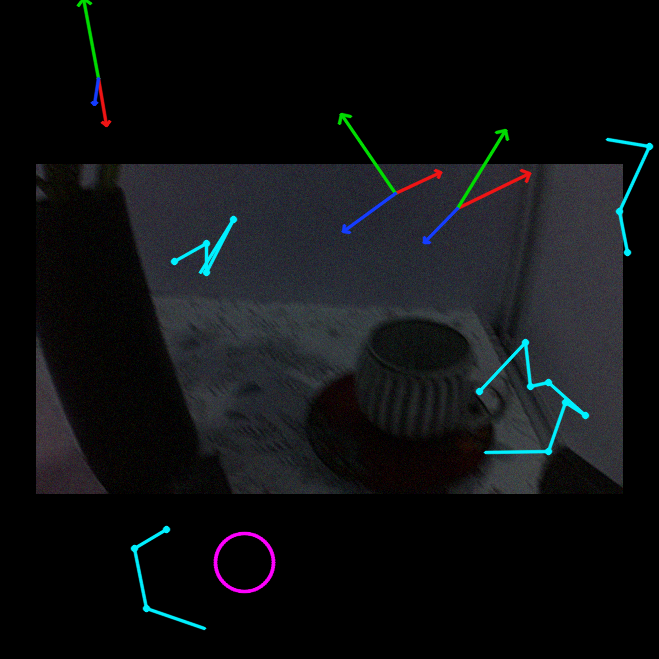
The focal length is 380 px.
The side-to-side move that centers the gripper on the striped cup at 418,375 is 25 mm right.
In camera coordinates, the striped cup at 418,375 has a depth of 259 mm.
